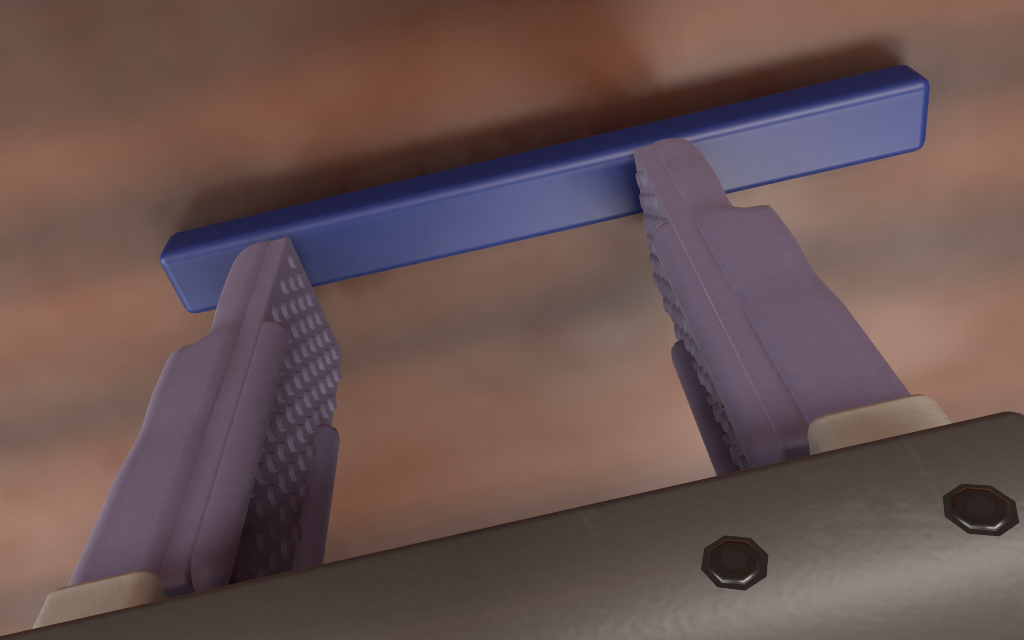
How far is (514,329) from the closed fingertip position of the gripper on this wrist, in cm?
2.7

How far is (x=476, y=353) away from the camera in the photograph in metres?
0.178

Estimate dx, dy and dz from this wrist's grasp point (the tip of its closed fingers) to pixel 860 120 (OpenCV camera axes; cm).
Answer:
(6.7, -2.3, -1.0)

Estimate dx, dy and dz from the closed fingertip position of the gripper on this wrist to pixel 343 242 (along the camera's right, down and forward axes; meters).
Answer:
(-0.024, -0.002, -0.004)

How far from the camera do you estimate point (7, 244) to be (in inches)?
6.10

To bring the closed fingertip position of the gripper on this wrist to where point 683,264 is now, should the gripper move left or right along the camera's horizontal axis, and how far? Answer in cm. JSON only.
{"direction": "right", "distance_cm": 2.9}

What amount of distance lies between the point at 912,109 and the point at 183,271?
0.435 ft

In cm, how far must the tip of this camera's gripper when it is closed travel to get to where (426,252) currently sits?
1.0

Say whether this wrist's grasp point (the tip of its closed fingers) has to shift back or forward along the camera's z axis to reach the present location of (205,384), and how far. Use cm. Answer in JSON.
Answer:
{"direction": "back", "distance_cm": 4.0}

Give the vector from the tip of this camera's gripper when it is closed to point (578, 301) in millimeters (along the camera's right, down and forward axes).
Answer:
(20, 8, 19)

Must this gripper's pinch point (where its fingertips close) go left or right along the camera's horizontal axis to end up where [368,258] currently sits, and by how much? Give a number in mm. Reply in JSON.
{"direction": "left", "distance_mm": 20}

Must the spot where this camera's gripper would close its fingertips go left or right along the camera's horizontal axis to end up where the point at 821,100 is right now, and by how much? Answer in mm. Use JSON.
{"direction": "right", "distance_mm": 60}

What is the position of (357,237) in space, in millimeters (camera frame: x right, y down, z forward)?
(-28, -15, 149)

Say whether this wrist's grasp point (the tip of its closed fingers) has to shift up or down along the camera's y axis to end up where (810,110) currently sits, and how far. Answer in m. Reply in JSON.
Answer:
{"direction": "up", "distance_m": 0.024}

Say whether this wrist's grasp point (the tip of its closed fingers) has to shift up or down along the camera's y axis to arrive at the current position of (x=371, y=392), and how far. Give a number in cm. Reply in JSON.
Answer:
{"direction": "down", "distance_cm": 2.8}

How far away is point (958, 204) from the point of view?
166mm

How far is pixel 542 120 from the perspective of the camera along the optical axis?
0.489ft

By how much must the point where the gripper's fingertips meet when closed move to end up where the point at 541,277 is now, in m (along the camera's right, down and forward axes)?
(0.012, 0.003, 0.015)
